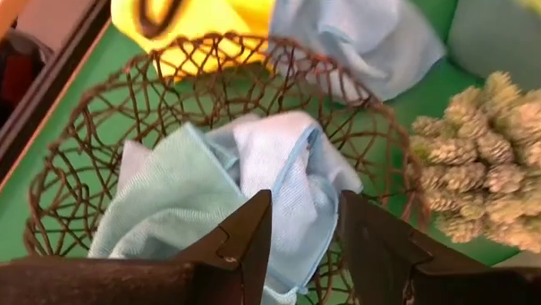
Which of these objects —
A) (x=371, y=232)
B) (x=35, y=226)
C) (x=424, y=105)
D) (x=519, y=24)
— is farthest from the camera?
(x=424, y=105)

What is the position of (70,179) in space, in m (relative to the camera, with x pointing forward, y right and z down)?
(0.265, -0.185, 0.025)

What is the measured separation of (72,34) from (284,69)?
290mm

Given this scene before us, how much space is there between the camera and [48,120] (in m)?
0.357

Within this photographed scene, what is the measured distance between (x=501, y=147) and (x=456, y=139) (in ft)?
0.098

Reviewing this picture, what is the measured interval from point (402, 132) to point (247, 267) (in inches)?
8.21

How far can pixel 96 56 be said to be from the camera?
1.243ft

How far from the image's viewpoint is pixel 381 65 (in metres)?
0.337

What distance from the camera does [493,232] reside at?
235 millimetres

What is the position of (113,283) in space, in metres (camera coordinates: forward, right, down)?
(0.035, -0.019, 0.016)

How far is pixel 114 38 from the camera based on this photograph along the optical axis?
385 mm

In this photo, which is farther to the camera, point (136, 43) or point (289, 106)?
point (136, 43)

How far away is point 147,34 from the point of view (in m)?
0.345

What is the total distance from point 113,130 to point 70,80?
0.100 metres

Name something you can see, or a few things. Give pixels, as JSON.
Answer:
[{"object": "wire bowl", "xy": [90, 170]}]

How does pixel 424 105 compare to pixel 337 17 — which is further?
pixel 424 105

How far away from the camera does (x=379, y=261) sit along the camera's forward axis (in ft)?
0.228

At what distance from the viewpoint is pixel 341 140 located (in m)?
0.305
